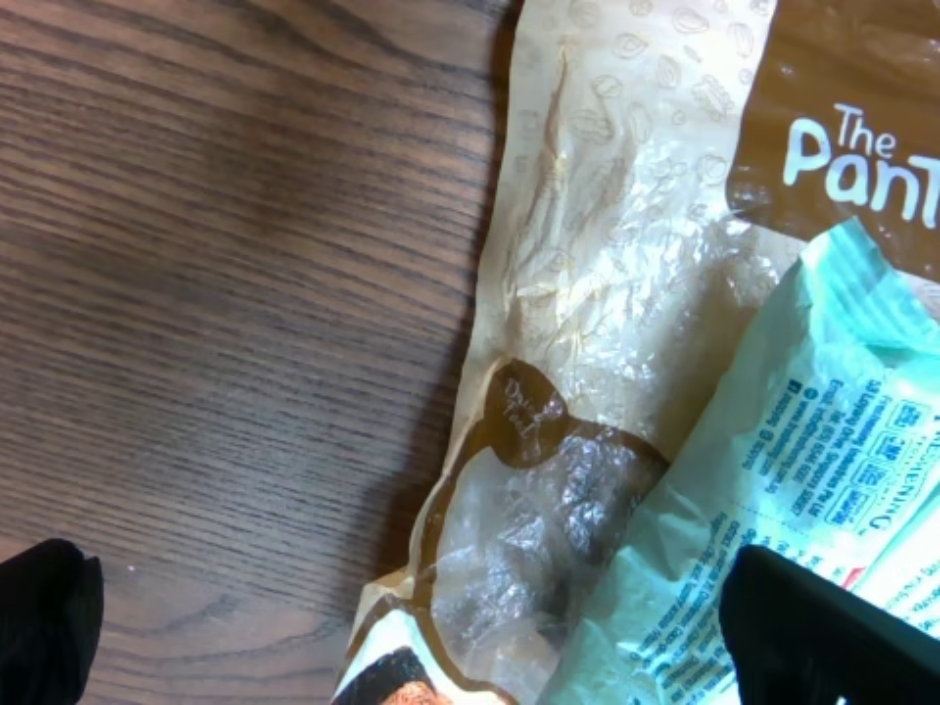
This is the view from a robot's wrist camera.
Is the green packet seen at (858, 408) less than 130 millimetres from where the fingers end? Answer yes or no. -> Yes.
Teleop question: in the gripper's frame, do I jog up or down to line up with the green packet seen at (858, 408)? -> Up.
